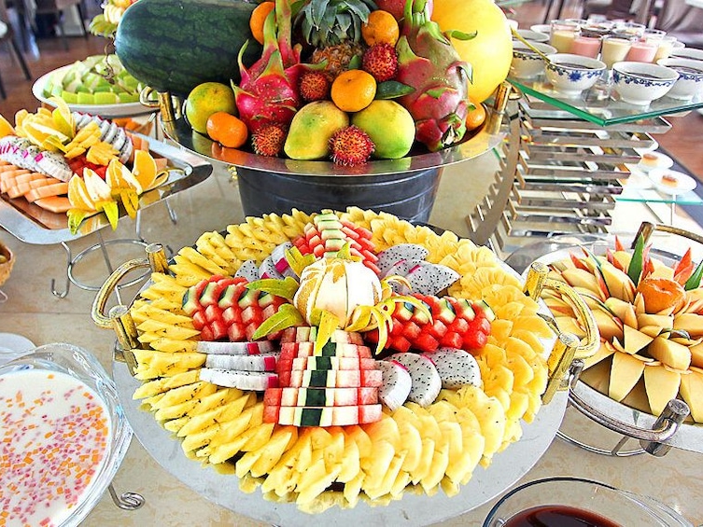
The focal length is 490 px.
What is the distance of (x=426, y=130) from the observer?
980 millimetres

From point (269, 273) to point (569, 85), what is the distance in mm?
725

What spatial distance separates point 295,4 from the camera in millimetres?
967

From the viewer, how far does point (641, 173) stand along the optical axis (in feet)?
4.67

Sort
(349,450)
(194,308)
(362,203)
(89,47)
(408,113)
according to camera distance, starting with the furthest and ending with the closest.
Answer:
1. (89,47)
2. (362,203)
3. (408,113)
4. (194,308)
5. (349,450)

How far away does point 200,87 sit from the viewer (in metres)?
1.04

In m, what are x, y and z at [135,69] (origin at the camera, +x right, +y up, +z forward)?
(-0.49, 0.44, 1.12)

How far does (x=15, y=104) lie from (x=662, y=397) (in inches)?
168

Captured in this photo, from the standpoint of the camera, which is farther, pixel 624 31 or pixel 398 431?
pixel 624 31

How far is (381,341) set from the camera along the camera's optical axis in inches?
26.1

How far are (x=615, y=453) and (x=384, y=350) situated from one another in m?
0.48

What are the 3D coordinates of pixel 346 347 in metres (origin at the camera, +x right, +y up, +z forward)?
(-0.01, -0.11, 0.65)

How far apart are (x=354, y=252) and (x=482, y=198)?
1.00 meters

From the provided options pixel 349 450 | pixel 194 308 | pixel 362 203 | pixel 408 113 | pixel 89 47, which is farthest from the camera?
pixel 89 47

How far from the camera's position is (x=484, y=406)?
2.01ft

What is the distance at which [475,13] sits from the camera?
3.60 feet

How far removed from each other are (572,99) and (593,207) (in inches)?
13.9

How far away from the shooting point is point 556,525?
0.66 metres

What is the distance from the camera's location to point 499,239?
1.35 meters

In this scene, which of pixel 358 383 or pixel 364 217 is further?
pixel 364 217

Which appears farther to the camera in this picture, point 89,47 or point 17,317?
point 89,47

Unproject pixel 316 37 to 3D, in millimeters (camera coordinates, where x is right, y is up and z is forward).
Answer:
(-69, 442, 969)

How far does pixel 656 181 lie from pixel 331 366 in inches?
46.7
